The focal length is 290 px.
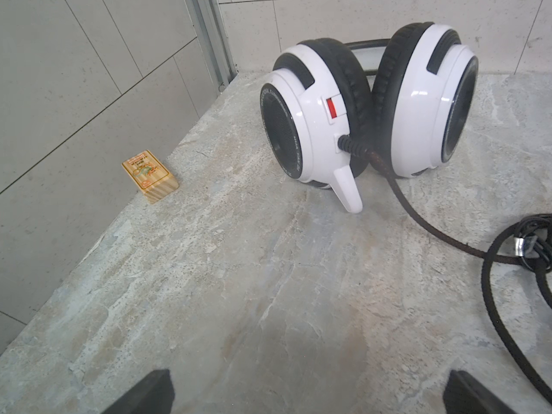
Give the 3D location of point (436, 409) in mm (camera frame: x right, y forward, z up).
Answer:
(80, 132, -94)

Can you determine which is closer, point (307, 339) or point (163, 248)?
point (307, 339)

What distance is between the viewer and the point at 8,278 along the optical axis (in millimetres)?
267

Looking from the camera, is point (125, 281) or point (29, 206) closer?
point (125, 281)

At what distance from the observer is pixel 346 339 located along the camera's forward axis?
0.164 m

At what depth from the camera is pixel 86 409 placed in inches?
6.83

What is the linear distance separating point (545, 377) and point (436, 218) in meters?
0.105

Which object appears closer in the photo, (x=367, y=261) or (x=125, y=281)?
(x=367, y=261)

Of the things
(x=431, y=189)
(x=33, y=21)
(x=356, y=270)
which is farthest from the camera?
(x=33, y=21)

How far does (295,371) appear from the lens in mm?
159

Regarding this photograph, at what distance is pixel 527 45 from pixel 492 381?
36.8 cm

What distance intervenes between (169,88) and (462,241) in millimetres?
384

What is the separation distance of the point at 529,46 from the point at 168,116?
1.485 ft

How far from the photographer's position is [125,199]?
359 millimetres

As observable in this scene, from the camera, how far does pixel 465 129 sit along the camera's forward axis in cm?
26.0

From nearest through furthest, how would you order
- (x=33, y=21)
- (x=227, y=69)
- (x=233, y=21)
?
(x=33, y=21)
(x=233, y=21)
(x=227, y=69)

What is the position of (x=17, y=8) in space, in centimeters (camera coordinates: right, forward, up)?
(-20.4, 26.3, 14.9)

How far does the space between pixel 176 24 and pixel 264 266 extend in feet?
1.138

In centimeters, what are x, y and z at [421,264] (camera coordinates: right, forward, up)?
(9.7, 18.3, -3.7)

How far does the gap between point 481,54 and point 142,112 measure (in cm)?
42.0

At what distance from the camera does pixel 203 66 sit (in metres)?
0.453

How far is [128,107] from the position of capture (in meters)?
0.355

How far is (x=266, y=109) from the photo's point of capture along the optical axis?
225 millimetres
